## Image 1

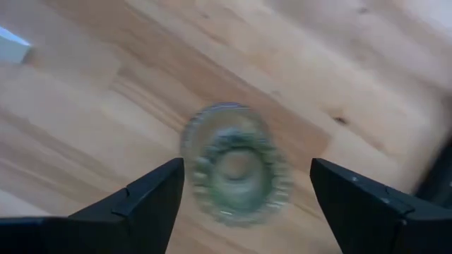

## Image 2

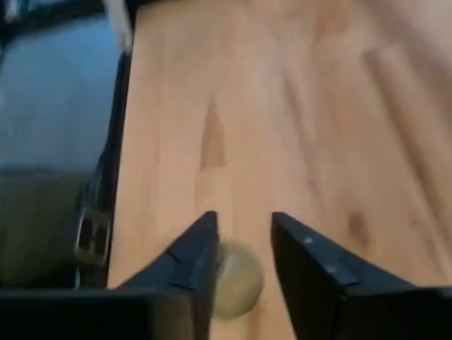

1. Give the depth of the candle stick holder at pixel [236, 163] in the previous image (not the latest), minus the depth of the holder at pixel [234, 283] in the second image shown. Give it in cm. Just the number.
-9.7
